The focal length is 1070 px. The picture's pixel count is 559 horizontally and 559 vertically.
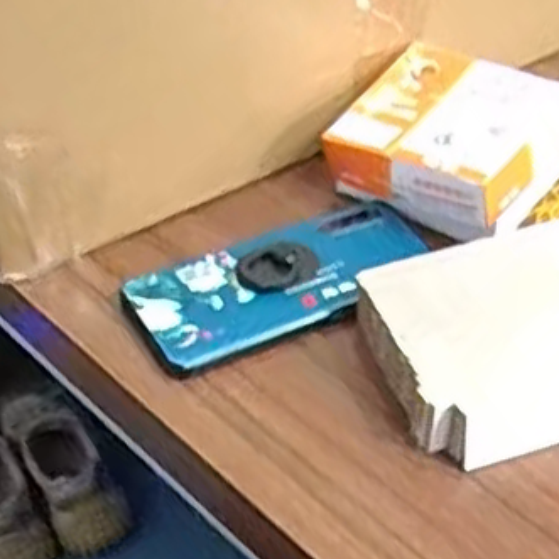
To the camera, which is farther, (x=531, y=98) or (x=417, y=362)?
(x=531, y=98)

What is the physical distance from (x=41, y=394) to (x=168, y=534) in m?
0.256

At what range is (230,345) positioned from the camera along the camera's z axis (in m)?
0.529

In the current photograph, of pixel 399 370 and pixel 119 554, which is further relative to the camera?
pixel 119 554

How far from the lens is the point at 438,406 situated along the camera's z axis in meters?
0.465

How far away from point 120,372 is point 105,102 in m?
0.137

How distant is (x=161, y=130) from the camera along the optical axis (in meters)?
0.586

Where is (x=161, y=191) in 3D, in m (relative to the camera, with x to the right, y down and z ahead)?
(-0.065, -0.048, 0.608)

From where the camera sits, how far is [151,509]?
4.250 feet

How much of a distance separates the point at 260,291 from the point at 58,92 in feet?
0.450

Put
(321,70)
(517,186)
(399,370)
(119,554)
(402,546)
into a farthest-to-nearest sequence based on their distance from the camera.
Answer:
(119,554), (321,70), (517,186), (399,370), (402,546)

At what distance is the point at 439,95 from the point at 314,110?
75 millimetres

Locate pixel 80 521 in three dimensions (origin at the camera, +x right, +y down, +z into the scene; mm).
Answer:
(-243, 295, 1310)

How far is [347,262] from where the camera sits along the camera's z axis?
0.574 m

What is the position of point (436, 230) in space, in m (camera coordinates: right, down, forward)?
(0.087, -0.027, 0.594)

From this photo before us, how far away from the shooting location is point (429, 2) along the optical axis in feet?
2.122

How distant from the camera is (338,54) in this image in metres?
0.622

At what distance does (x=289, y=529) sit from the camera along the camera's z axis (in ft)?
1.497

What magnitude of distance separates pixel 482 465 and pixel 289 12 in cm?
26.5

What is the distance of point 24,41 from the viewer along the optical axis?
1.664 feet

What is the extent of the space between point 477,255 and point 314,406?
0.365ft

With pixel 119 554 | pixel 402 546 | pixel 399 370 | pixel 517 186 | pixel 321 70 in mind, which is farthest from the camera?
pixel 119 554
